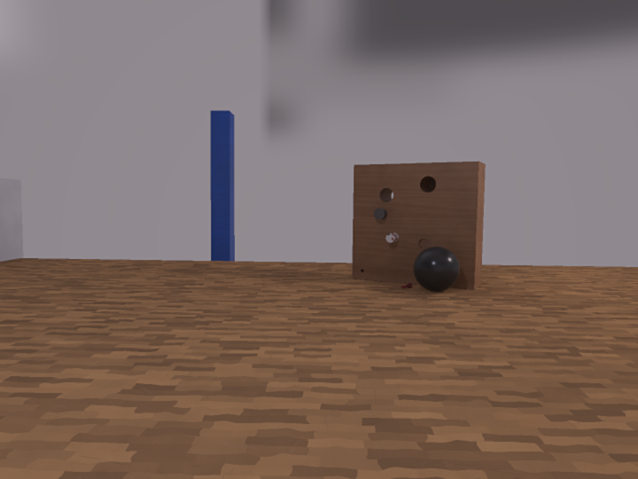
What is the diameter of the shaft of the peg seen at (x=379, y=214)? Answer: 1.9 centimetres
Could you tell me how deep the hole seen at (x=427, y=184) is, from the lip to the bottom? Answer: 5.1 centimetres
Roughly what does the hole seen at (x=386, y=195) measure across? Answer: 2.3 centimetres
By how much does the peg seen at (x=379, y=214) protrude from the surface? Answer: 1.4 centimetres
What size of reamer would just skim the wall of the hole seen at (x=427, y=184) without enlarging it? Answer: 2.6 centimetres
